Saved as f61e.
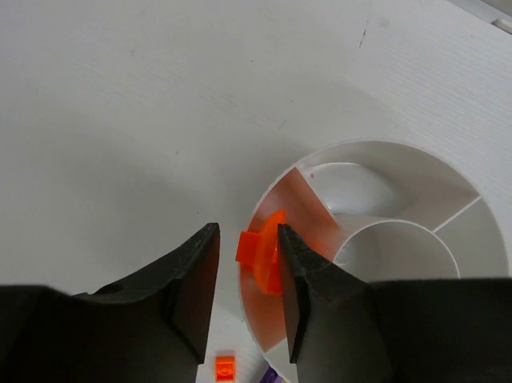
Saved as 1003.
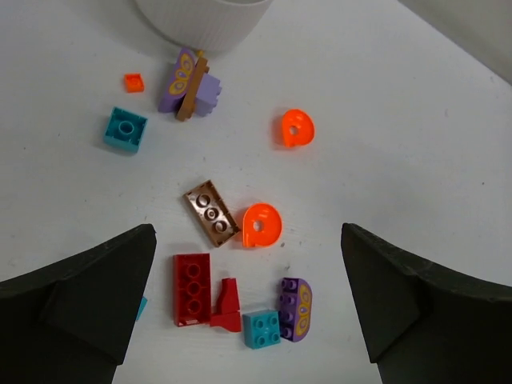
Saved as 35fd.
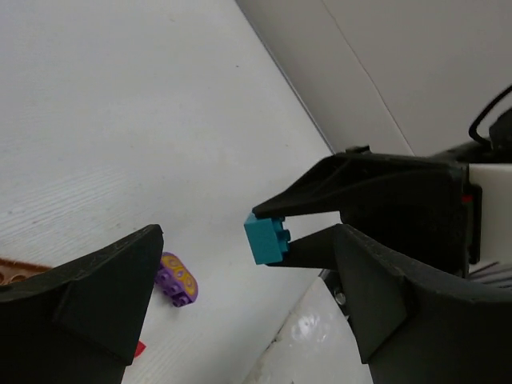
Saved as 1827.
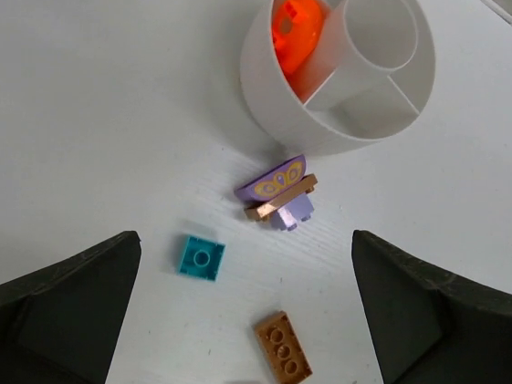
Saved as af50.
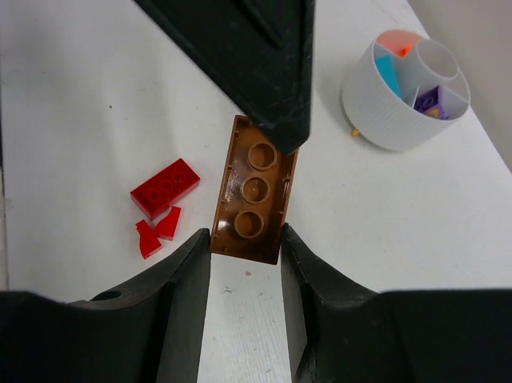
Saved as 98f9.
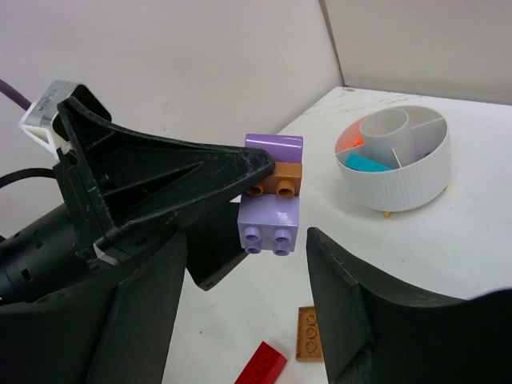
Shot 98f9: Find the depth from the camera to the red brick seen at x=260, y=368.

Approx. 35.7 centimetres.

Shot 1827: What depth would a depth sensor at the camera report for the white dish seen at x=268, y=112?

Approx. 28.0 centimetres.

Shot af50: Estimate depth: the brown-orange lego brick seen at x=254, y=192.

Approx. 14.1 centimetres.

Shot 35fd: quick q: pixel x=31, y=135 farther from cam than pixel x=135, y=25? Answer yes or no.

No.

